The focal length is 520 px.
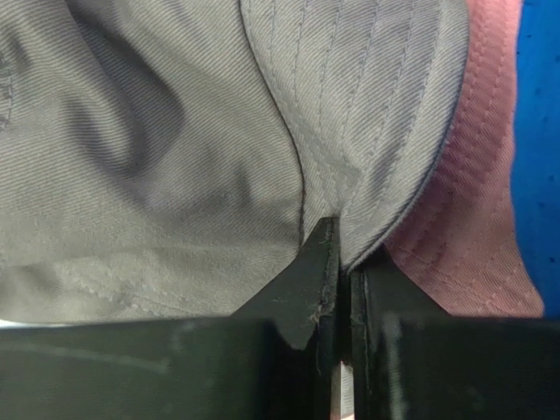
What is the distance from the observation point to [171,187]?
0.149 metres

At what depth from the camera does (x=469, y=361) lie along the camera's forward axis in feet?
0.106

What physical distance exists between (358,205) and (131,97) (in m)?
0.076

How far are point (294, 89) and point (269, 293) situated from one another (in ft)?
0.160

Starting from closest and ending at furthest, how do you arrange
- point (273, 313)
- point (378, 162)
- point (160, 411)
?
1. point (160, 411)
2. point (273, 313)
3. point (378, 162)

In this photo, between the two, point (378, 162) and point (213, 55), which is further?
point (213, 55)

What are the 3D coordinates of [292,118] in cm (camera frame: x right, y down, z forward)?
(0.3, -2.3, 12.9)

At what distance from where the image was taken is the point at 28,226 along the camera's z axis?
0.161 metres

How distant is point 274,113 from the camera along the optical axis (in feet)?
0.440

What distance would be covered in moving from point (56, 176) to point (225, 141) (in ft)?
0.154

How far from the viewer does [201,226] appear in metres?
0.150

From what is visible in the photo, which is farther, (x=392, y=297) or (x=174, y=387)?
(x=392, y=297)

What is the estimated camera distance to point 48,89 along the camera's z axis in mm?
148

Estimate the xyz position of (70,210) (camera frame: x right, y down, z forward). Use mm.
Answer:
(-58, 0, 154)

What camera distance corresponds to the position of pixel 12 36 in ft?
0.469

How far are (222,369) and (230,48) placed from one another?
0.356 ft

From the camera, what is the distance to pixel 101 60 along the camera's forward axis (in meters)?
0.148

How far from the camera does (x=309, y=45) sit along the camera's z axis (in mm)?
114

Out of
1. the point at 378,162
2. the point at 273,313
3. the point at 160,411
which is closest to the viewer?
the point at 160,411

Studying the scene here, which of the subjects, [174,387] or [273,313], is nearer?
[174,387]

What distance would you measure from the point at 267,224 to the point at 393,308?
0.220ft

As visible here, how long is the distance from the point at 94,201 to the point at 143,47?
0.044 meters

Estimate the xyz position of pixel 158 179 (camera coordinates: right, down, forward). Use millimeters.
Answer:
(-33, -9, 150)
